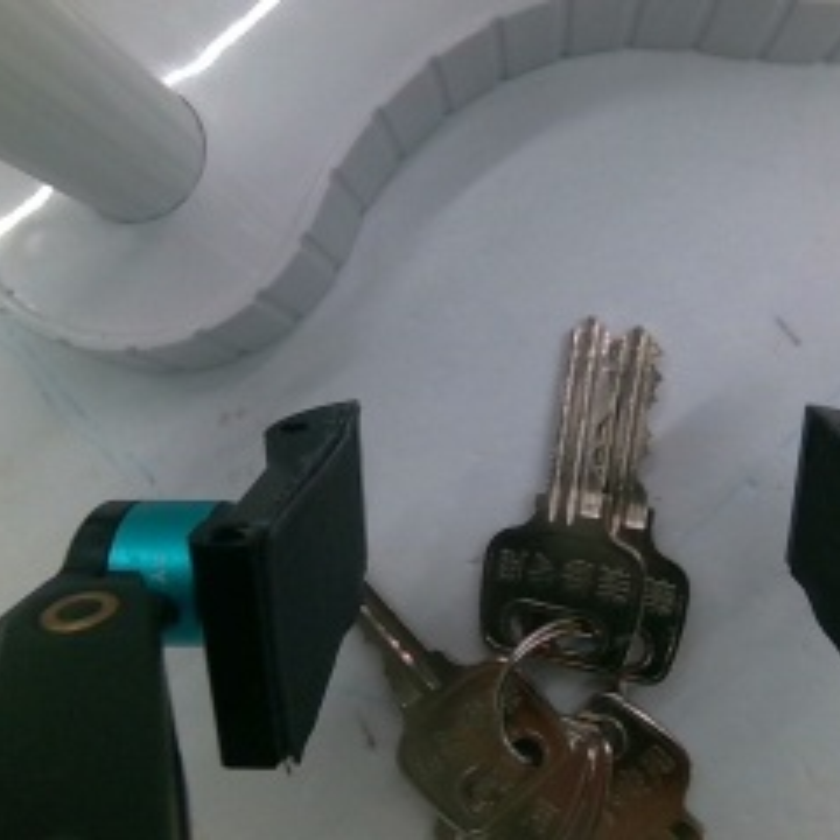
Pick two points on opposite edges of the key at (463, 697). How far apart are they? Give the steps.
Real span ≈ 2.2 cm
Endpoints: (400, 766), (498, 661)
Span in pixels = √((498 - 400)² + (766 - 661)²) = 144 px
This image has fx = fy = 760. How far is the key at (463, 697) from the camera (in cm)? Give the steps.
Depth = focal length × real span / span in pixels = 760 × 2.2 / 144 = 11.6 cm
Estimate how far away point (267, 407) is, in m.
0.12
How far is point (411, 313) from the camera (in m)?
0.12
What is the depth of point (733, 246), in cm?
11.8
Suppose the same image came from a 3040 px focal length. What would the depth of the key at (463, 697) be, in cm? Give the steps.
Depth = focal length × real span / span in pixels = 3040 × 2.2 / 144 = 46.4 cm
